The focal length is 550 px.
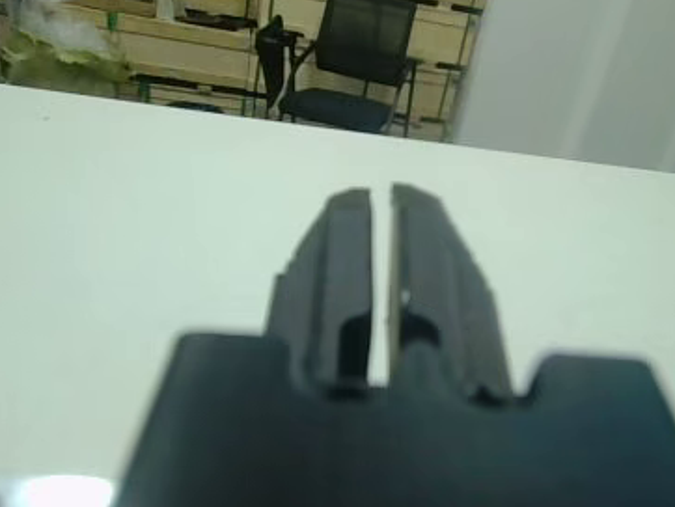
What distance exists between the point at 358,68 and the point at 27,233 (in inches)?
84.58

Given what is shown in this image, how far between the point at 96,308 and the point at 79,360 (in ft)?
0.132

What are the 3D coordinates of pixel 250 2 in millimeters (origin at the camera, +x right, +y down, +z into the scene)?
(-379, -1102, 2430)

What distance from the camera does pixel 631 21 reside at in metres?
2.469

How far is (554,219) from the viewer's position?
473 mm

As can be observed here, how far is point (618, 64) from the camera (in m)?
2.545

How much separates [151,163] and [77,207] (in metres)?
0.101

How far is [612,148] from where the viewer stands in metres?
2.722

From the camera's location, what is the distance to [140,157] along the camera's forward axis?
0.469m

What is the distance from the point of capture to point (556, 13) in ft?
8.192

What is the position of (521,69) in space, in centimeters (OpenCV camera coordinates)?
(89.3, -89.6, 260.1)

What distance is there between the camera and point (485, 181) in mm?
541

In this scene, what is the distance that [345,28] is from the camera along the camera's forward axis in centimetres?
225.6

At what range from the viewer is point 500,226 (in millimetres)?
441

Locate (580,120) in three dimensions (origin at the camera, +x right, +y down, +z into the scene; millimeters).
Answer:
(1243, -683, 2713)

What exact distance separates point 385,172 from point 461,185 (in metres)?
0.075
